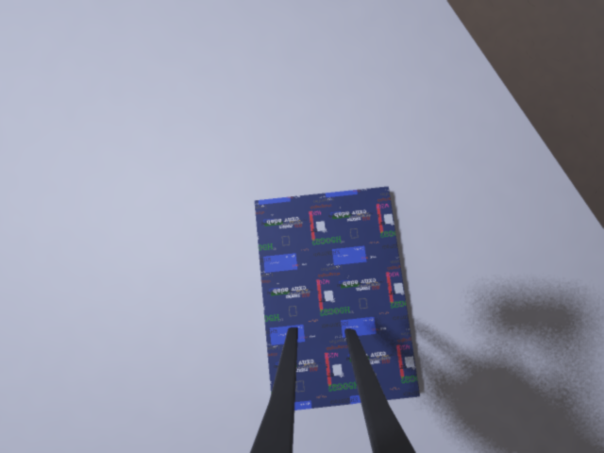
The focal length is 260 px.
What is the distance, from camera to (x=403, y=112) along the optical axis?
28.4 centimetres

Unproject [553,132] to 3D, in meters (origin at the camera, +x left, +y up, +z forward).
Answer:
(-0.468, 0.175, 0.487)

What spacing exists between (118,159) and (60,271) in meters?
0.128

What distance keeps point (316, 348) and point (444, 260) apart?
6.07 inches

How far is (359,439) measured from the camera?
0.246 meters

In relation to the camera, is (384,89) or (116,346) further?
(384,89)

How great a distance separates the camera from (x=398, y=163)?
0.911 ft

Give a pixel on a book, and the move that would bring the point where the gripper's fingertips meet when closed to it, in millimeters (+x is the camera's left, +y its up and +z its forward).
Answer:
(334, 290), offset (-20, -1, 98)

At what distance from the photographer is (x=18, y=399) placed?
25.3 cm

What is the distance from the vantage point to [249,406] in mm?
250

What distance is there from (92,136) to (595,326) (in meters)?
0.551

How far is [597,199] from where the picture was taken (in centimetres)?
47.4

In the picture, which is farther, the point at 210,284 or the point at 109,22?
the point at 109,22

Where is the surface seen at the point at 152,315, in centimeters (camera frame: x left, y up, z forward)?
(14.9, -8.9, 26.1)

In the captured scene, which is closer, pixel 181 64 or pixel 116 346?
pixel 116 346

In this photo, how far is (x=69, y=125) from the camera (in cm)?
28.6

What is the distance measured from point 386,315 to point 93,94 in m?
0.387

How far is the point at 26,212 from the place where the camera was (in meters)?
0.274
